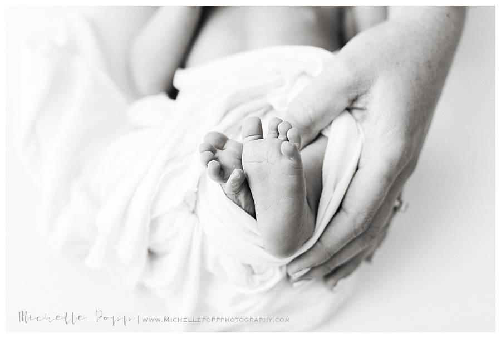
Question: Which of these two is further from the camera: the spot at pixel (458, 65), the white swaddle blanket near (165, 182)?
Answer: the spot at pixel (458, 65)

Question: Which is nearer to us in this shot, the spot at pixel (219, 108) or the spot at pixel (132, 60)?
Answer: the spot at pixel (219, 108)

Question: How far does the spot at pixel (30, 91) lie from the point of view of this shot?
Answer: about 0.448m

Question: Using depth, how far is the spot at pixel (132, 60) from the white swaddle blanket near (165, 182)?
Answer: about 0.119m

